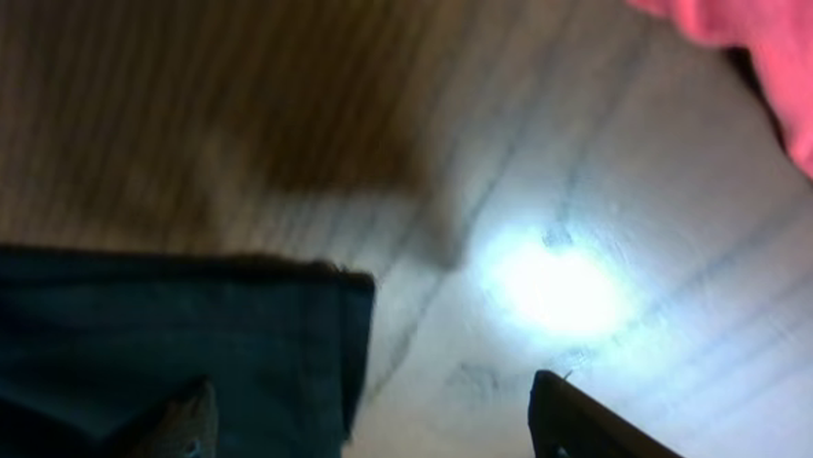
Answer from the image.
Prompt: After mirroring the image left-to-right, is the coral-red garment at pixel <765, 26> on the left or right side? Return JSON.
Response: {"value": "left"}

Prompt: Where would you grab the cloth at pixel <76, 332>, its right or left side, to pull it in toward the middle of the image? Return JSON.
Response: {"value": "right"}

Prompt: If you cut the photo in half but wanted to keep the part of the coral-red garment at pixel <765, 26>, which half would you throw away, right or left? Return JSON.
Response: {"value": "left"}

